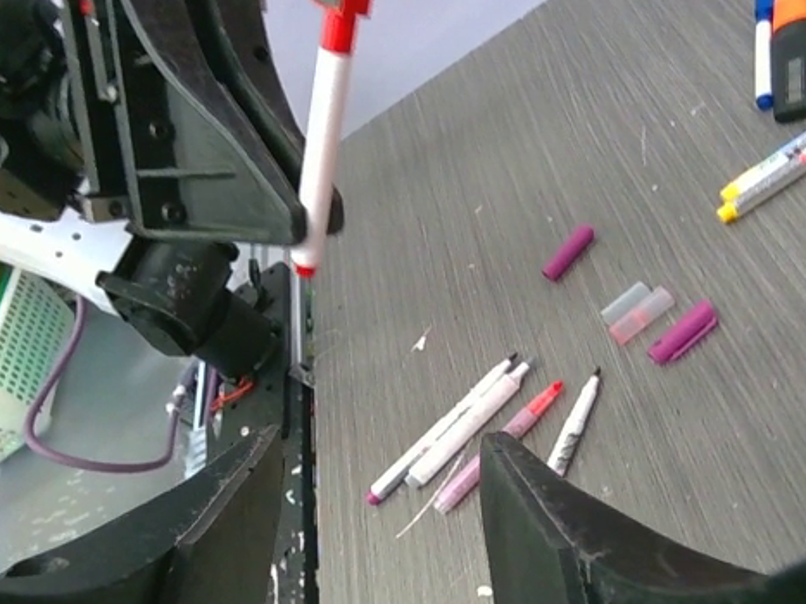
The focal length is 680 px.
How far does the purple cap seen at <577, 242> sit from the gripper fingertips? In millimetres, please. 331 millimetres
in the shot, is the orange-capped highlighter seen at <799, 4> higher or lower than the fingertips higher
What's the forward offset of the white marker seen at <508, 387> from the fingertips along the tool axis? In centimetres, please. 17.4 centimetres
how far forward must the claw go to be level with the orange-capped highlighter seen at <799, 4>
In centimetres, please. 36.0 centimetres
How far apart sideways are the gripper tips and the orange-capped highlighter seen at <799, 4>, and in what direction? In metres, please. right 0.260 metres
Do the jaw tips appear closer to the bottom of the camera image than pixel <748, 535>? no
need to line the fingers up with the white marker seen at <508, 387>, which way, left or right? right
